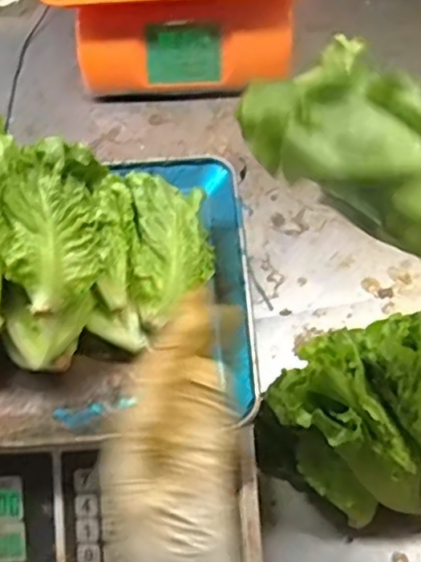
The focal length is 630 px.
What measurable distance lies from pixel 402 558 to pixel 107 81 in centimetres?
55.0

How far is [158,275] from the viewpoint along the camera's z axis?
449 mm

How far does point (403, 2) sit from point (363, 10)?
0.059 metres

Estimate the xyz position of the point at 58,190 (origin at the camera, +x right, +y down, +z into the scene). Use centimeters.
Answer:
(-9.8, -5.8, 39.9)

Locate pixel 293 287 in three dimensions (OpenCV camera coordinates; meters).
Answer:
(0.077, 0.006, 0.600)

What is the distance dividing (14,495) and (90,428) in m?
0.080

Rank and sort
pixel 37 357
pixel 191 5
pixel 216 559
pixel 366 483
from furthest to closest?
1. pixel 191 5
2. pixel 366 483
3. pixel 37 357
4. pixel 216 559

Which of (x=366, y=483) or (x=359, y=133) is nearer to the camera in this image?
(x=359, y=133)

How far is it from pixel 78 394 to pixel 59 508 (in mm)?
81

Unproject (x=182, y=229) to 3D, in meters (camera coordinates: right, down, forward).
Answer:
(-0.021, -0.037, 0.461)

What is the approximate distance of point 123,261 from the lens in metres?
0.449

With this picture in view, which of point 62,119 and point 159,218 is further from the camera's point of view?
point 62,119

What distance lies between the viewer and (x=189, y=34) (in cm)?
68.6

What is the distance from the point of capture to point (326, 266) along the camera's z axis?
0.606 metres

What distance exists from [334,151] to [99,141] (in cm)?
47.0

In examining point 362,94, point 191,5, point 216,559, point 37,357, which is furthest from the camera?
point 191,5

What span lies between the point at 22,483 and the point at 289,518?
7.97 inches

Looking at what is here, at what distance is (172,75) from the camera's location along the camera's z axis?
2.341 ft

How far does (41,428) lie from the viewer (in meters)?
0.420

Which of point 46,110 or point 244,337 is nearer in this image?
point 244,337

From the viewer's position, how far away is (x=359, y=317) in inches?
22.81

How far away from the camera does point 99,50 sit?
0.687 meters

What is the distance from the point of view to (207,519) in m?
0.253
